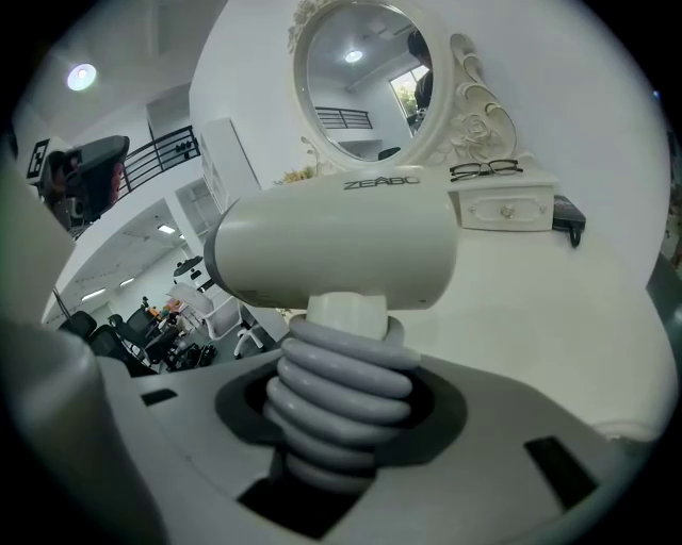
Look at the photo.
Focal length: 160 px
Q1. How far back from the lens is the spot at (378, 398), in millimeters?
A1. The camera is 57 millimeters from the spot at (378, 398).

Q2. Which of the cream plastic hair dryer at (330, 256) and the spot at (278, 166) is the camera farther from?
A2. Probably the spot at (278, 166).

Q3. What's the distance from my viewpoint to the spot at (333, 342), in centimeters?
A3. Around 6.9 centimeters.

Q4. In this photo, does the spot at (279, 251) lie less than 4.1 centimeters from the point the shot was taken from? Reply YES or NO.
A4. NO.

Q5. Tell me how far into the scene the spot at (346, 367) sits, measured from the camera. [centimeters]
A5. Approximately 6.2 centimeters.

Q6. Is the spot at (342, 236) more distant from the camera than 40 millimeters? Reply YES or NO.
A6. YES.

